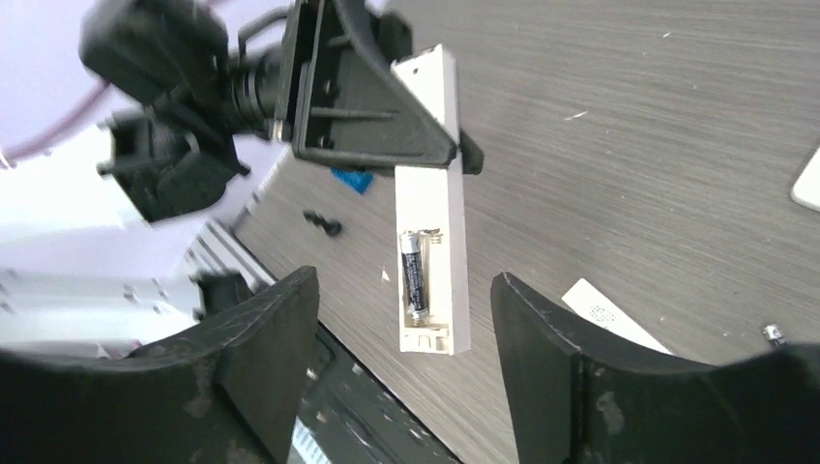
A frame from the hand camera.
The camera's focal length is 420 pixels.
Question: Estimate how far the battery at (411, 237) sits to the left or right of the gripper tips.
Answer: right: 0.1 inches

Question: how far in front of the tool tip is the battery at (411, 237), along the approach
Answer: approximately 1.8 inches

